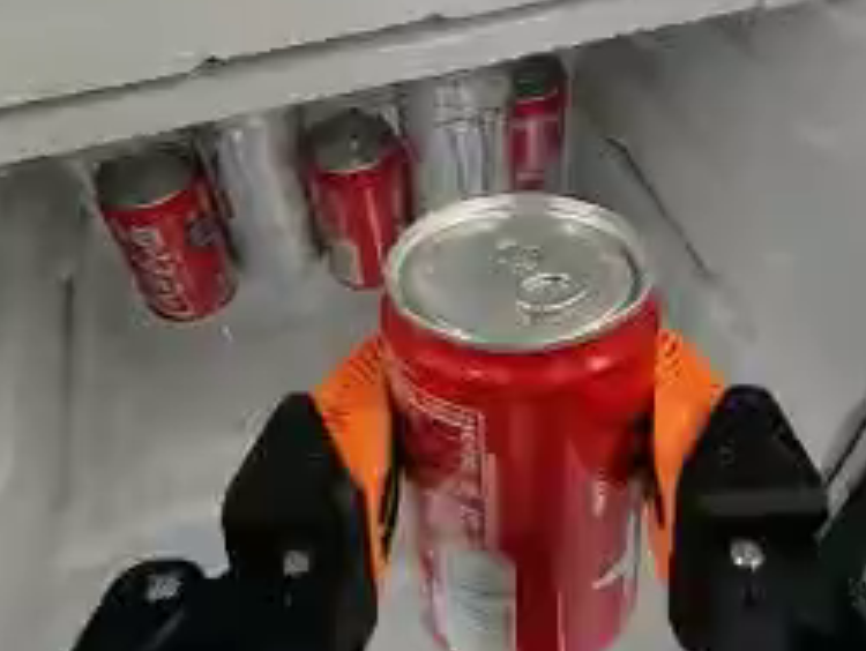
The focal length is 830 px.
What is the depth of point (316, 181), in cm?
46.9
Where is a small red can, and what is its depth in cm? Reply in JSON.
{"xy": [361, 174], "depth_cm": 46.4}
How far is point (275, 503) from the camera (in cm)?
12.9
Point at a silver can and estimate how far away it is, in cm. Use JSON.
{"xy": [455, 112], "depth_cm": 44.8}
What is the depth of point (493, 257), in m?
0.18
